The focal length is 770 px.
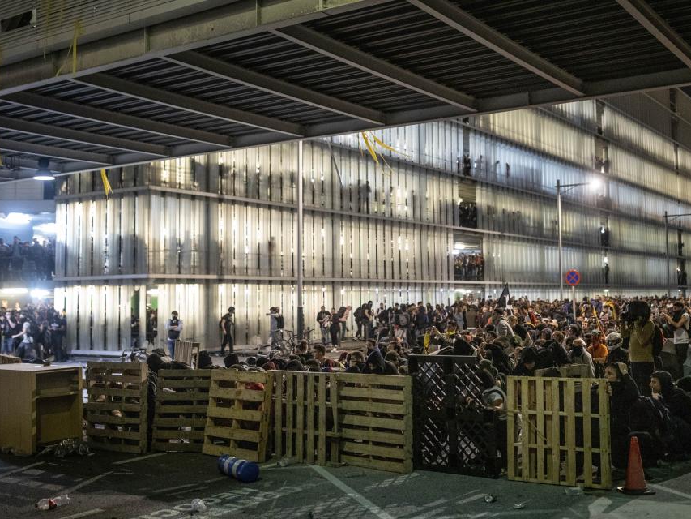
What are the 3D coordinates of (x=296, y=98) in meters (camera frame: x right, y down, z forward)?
(-0.85, -2.77, 13.36)

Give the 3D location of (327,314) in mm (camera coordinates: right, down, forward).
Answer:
(-795, 2434, 34492)

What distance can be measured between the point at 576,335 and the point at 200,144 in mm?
9168

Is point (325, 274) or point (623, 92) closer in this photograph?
point (623, 92)

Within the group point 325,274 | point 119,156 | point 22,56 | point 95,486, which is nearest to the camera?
point 95,486

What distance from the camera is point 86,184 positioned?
3239 centimetres

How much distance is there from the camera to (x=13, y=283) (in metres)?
34.3

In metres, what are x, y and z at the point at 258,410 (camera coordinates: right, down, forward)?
(-1.24, 2.15, 11.03)

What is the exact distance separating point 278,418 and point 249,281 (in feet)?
79.5

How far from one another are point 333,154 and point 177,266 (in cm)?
1212

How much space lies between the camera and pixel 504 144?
2257 inches

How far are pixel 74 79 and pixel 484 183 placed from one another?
44.8 meters

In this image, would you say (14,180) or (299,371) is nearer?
(299,371)

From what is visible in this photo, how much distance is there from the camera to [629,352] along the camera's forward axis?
1379 cm

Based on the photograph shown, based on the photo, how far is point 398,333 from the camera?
3267 cm

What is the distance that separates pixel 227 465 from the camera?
10.0 metres

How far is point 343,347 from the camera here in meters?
35.6

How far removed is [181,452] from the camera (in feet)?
38.3

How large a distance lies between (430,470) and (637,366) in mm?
4896

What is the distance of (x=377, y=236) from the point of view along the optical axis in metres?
43.9

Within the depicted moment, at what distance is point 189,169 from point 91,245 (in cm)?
517

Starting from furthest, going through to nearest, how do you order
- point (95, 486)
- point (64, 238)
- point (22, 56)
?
point (64, 238) > point (22, 56) > point (95, 486)
